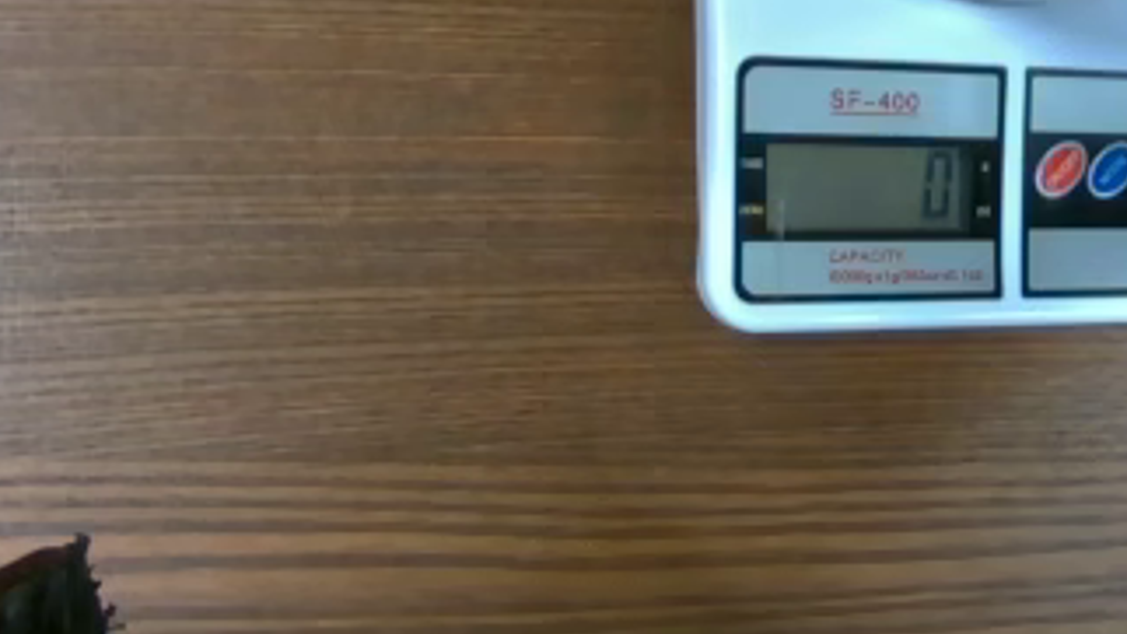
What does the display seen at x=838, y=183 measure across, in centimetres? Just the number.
2
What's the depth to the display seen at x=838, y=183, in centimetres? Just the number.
26
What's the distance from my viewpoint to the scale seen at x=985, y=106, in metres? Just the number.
0.27
